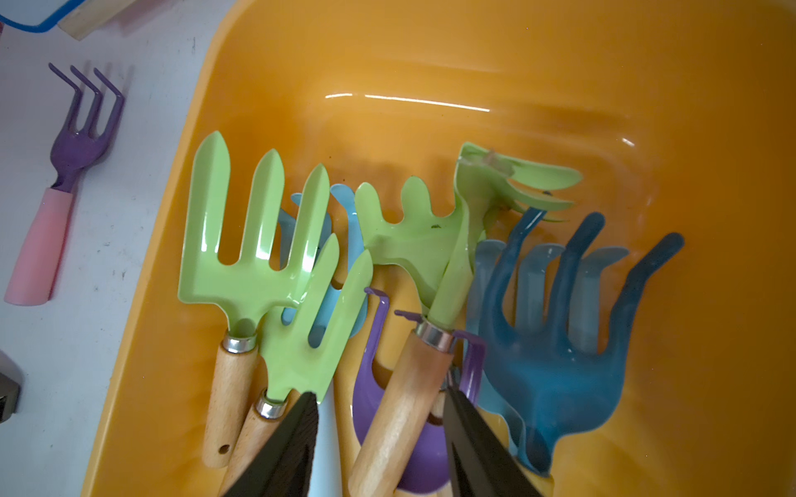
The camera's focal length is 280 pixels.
For a straight-on approach to the green hand rake at (x=448, y=275), shift the end effector 3.0 centimeters right and 1.6 centimeters up.
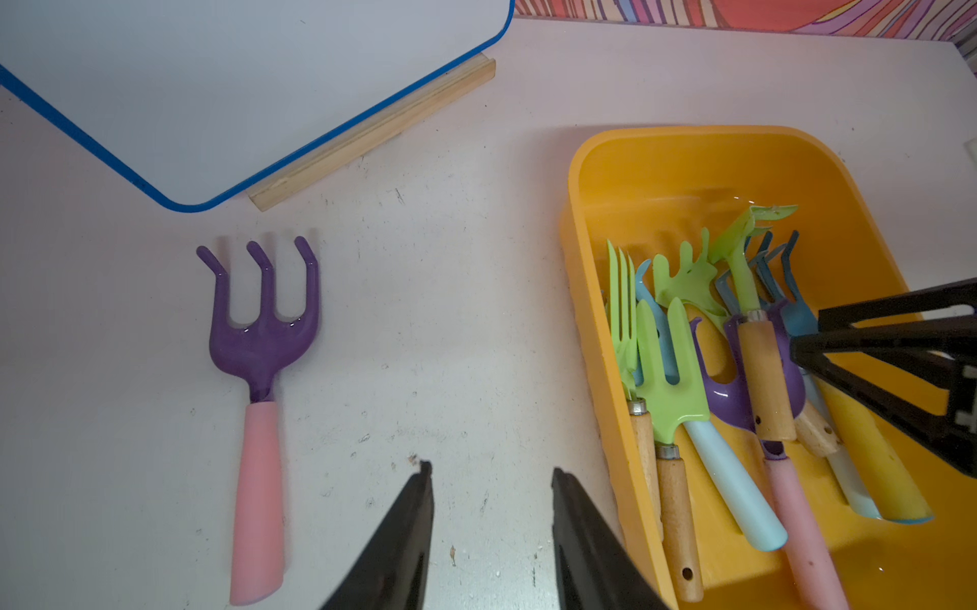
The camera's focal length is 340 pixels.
For a straight-on approach to the pink handle at (x=260, y=498), shift the end effector 13.7 centimeters left and 10.3 centimeters down.
